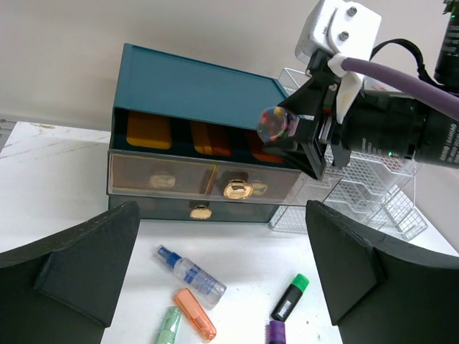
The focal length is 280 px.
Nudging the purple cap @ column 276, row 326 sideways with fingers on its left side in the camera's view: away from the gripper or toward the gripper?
away from the gripper
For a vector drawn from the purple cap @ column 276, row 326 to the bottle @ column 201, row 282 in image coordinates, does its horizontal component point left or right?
left
